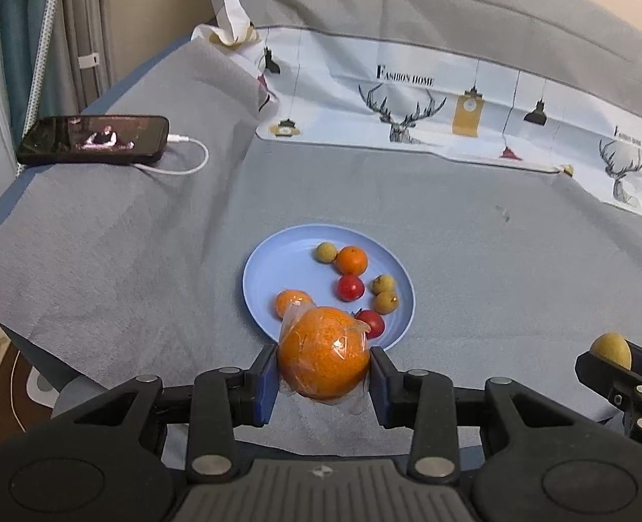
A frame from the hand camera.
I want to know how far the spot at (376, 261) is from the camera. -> About 0.479 m
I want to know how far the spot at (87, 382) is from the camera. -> About 0.255 m
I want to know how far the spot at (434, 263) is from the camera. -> About 0.515 m
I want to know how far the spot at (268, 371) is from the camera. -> About 0.114 m
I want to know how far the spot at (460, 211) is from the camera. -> About 0.603 m
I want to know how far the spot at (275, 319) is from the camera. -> About 0.404 m
